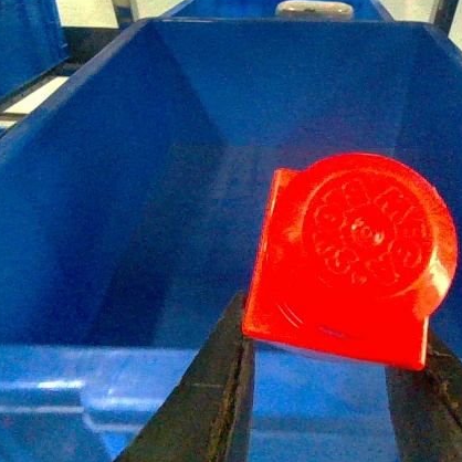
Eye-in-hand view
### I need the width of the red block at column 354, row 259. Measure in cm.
3.4

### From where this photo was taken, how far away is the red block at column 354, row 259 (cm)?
6.8

